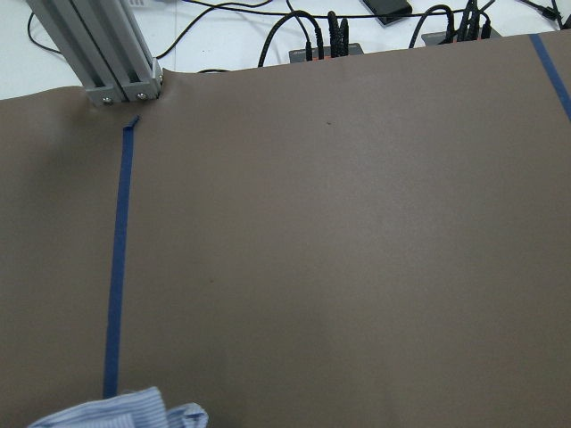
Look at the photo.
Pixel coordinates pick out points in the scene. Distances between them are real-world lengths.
Query: What is the Euclidean distance between the point at (x=245, y=72) and the point at (x=280, y=333)? Reply in plain English.
Result: Around 25.5 cm.
Query: Give me the direct distance from the point at (x=283, y=176) to the point at (x=262, y=348). Reply in plain English.
Result: About 14.2 cm, straight-line.
Query: What depth does the camera see the point at (x=509, y=365) at? Reply in plain English.
Result: Roughly 27.9 cm from the viewpoint.
Query: In three-dimensional space, how far apart are the point at (x=509, y=365) and the point at (x=419, y=43)? Reply in plain English.
Result: Around 41.5 cm.
Query: Which sits further from the lens, the point at (x=262, y=348) or the point at (x=283, y=176)? Reply in plain English.
Result: The point at (x=283, y=176) is the farther one.
Query: I want to know how far the point at (x=245, y=72) is from the camera. Reply in plain English.
Result: Somewhere near 41.0 cm.
Query: Would you say the point at (x=419, y=43) lies more than 80 cm from where the camera is?
Result: Nope.
